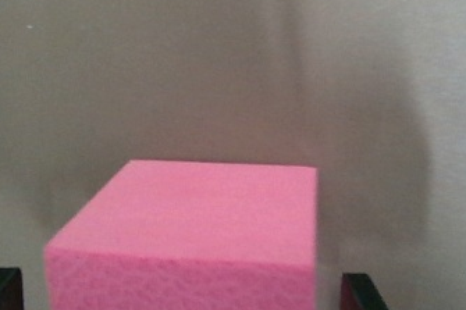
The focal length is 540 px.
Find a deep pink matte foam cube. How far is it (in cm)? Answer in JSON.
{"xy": [180, 277], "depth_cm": 11.4}
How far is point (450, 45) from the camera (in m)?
0.147
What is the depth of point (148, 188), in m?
0.152
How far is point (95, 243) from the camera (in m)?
0.119
